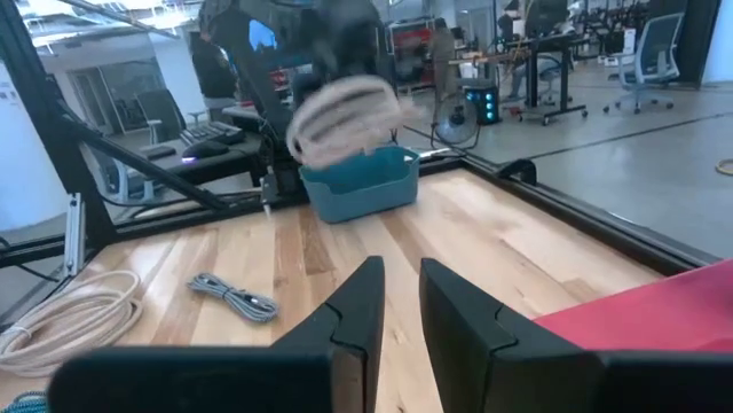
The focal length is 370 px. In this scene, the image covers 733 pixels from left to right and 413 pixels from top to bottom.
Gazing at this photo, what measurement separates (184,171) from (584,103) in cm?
556.0

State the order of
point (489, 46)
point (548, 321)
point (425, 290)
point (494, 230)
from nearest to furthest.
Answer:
point (425, 290) < point (548, 321) < point (494, 230) < point (489, 46)

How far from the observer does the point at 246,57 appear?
66.4 cm

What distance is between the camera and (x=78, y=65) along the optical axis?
151.56 inches

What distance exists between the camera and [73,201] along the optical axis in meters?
0.639

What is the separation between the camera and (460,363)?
7.3 centimetres

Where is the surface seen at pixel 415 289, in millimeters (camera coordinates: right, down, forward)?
(53, 89, 419)

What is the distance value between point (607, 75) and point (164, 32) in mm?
5730

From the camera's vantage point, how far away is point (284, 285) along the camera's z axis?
1.535 feet

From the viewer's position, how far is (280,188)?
736 millimetres

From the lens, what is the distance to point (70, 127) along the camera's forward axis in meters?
0.610

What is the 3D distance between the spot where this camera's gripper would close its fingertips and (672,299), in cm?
27.8

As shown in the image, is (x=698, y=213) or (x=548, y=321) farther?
(x=698, y=213)

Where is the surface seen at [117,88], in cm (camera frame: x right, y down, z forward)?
(-269.3, -130.5, 396.3)

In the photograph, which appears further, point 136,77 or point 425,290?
point 136,77

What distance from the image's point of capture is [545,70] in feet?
16.277

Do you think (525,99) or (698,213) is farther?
(525,99)

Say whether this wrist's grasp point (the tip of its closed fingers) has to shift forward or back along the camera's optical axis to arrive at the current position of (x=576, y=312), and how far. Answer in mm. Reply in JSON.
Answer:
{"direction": "forward", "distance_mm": 155}

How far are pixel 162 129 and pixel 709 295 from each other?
4.130 meters

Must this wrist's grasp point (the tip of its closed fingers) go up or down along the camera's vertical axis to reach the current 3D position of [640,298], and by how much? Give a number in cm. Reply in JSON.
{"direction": "down", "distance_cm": 4.7}

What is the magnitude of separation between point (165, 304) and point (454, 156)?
2.003 feet

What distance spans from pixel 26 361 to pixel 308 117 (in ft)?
1.238

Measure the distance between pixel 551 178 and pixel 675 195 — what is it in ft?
2.786

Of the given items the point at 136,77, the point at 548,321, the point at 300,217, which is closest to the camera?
the point at 548,321

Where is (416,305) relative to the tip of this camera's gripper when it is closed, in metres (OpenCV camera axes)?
(0.041, 0.082, 0.283)

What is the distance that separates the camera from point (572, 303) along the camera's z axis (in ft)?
1.170

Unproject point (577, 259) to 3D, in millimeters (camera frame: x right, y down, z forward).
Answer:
(240, 56, 422)
